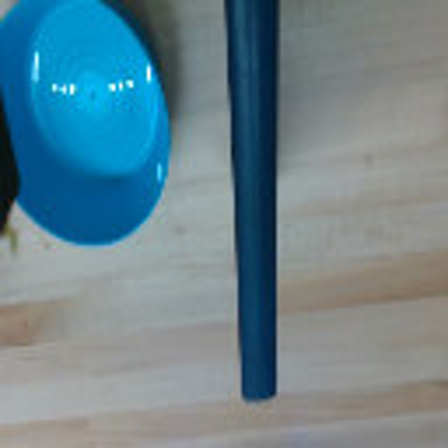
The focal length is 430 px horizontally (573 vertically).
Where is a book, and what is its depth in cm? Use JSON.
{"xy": [253, 194], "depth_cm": 17.5}
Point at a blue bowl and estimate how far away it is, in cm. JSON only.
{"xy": [85, 120], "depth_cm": 31.4}
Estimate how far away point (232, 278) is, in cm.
36.4
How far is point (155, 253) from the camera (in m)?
0.356
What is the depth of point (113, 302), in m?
0.379
